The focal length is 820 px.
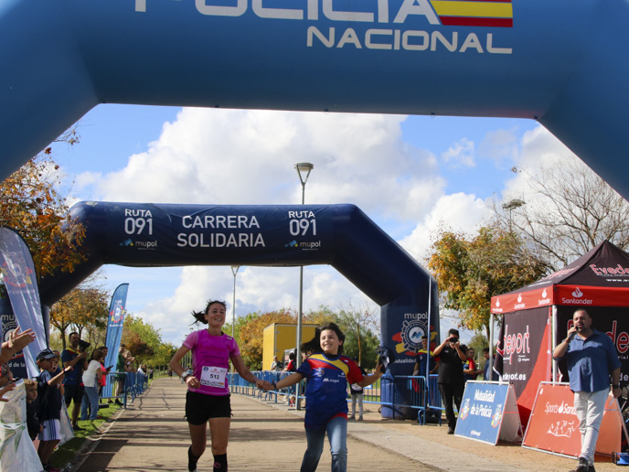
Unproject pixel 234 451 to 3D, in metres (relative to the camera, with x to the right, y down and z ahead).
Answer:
(-1.12, 3.02, 11.66)

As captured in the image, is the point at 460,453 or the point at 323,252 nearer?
the point at 460,453

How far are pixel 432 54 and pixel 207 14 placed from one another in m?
2.12

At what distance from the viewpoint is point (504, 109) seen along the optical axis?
8.20 m

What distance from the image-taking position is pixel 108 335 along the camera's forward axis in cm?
2150

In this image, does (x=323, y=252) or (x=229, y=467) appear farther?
(x=323, y=252)

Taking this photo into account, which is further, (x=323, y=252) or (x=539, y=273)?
(x=539, y=273)

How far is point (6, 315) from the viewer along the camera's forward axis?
15.0 metres

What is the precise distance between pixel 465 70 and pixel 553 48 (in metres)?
0.86

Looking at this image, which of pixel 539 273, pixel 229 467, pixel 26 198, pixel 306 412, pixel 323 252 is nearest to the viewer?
pixel 306 412

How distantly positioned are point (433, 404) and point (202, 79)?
10.7 meters

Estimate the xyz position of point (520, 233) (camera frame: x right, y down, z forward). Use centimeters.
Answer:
(687, -8, 2710)

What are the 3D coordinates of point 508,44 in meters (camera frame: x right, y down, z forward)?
(1.85, -1.82, 7.72)

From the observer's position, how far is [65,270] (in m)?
15.8

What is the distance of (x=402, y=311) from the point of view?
17.4 meters

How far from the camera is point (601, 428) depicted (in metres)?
10.2

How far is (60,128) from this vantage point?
7.97 meters

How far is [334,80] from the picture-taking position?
774 cm

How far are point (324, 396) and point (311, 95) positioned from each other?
290 centimetres

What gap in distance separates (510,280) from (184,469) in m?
19.9

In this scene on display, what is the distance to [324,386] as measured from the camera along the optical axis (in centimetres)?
672

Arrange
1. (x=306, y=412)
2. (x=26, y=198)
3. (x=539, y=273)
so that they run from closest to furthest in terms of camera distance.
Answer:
(x=306, y=412), (x=26, y=198), (x=539, y=273)

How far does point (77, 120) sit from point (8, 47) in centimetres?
111
